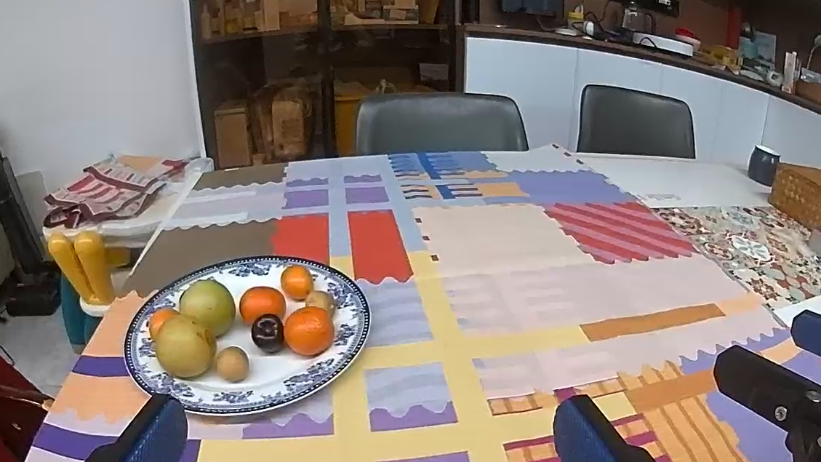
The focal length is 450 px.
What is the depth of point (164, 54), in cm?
143.4
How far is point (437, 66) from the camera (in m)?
1.424
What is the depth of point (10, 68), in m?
1.301
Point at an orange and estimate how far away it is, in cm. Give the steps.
Pixel: (308, 329)
Endpoints: (285, 337), (332, 325)
Size in the image = √((332 - 285)² + (337 - 325)²) = 49 px
True size ≈ 3.8 cm
Depth = focal length · true size / size in the image = 450 · 3.8 / 49 = 34.9 cm
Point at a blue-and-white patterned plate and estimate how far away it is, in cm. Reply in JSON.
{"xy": [280, 379], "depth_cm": 32.2}
